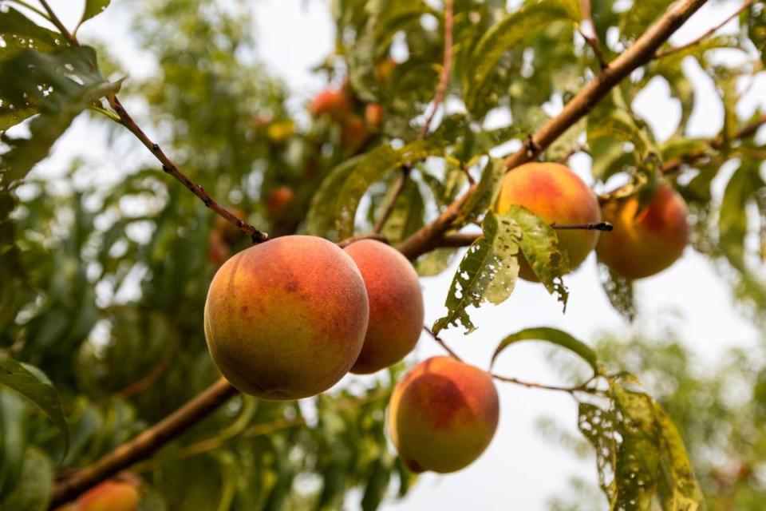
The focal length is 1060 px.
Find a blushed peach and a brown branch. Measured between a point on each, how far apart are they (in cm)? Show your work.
Blushed peach: at (286, 317), depth ≈ 46.5 cm
Brown branch: at (181, 176), depth ≈ 45.8 cm
Offset across the image ≈ 7.6 cm
Depth offset = 46.5 − 45.8 = 0.7 cm
Distance = √(offset across the image² + depth offset²) = √(7.6² + 0.7²) = 7.6 cm
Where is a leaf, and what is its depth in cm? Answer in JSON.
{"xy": [484, 271], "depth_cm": 49.2}
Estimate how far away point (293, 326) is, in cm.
46.6
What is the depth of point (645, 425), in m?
0.575
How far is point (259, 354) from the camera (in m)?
0.465
